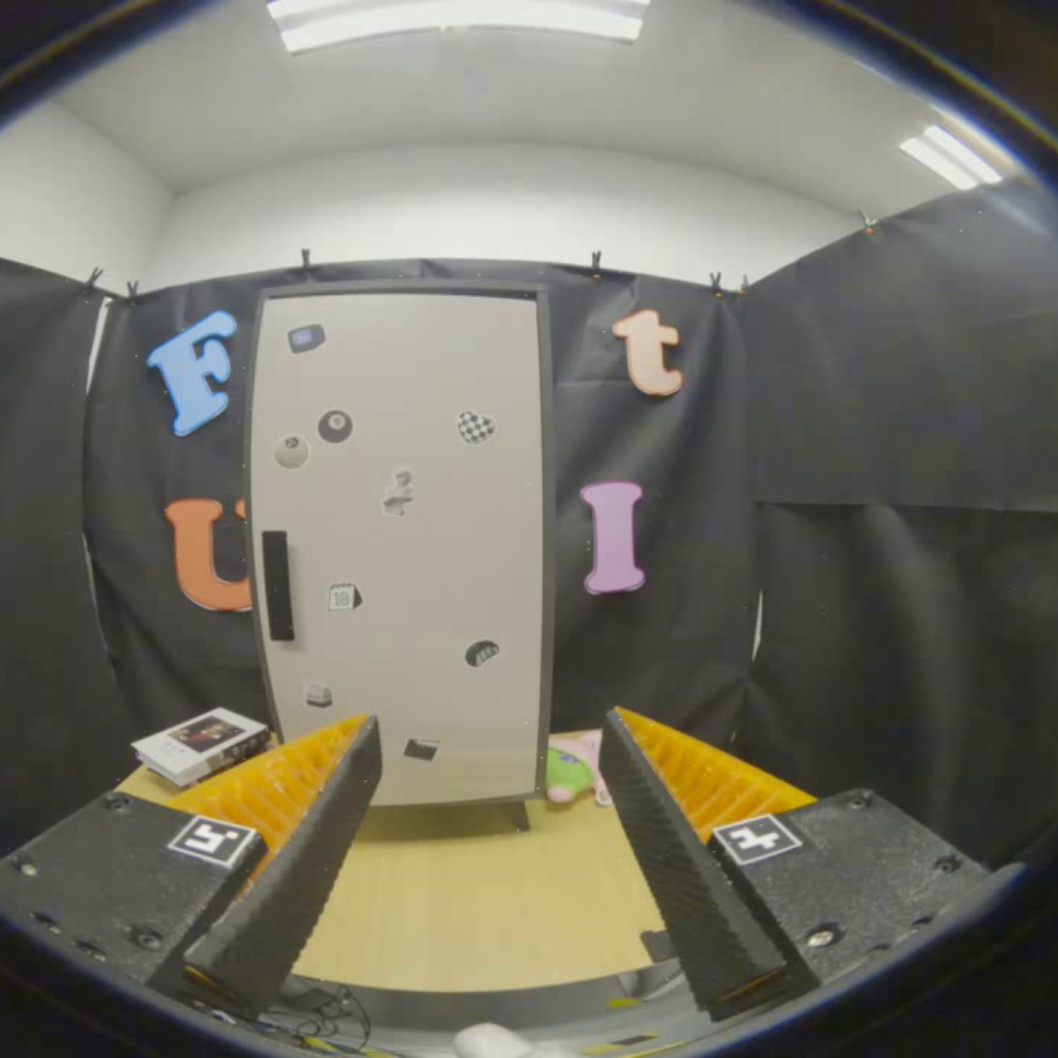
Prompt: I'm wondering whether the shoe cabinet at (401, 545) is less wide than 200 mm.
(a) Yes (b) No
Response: b

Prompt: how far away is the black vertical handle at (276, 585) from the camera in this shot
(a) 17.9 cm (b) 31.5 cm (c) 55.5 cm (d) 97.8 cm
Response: c

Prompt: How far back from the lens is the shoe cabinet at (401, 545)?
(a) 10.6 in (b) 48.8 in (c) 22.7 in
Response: c

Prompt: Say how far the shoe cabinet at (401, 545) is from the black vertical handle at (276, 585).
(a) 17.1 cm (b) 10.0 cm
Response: a

